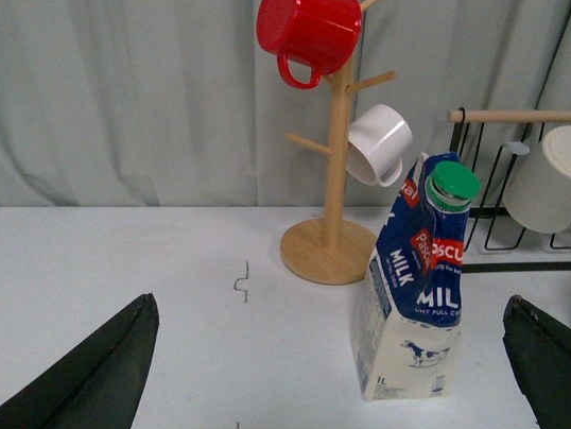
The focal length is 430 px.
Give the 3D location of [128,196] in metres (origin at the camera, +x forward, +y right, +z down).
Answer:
(0.622, -0.230, -0.026)

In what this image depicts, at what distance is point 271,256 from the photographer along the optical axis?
542 millimetres

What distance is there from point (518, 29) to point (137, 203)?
1.792ft

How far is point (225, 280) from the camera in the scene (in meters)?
0.503

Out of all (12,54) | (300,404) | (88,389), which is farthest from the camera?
(12,54)

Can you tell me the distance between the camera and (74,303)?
470 millimetres

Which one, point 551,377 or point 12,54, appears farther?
point 12,54

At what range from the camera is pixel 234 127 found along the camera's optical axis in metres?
0.547

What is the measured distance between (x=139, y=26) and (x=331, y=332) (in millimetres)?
387

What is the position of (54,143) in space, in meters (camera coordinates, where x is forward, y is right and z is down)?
(0.550, -0.302, -0.092)

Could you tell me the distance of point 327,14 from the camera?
0.352 meters

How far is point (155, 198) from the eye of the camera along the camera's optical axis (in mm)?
629

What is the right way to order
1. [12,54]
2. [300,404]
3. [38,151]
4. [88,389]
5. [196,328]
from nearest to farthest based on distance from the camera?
[88,389], [300,404], [196,328], [12,54], [38,151]

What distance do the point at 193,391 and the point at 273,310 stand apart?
0.121 meters

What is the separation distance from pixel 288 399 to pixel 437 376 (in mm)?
128

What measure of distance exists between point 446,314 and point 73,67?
18.54 inches

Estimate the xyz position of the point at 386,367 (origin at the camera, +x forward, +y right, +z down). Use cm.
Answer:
(33.9, 8.1, 12.2)

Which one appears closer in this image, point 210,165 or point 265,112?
point 265,112

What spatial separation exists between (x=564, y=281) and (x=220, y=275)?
0.411 metres

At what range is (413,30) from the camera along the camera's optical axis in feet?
1.535

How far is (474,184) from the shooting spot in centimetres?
25.9

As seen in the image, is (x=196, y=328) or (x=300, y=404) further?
(x=196, y=328)

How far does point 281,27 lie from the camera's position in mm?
351
